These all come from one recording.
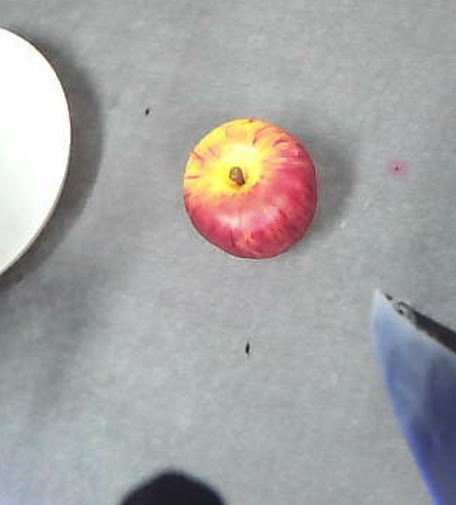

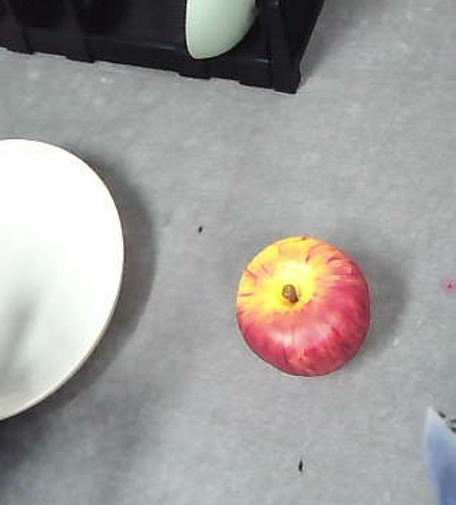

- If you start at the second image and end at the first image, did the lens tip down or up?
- Down
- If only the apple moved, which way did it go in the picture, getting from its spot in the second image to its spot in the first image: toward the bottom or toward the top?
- Toward the top
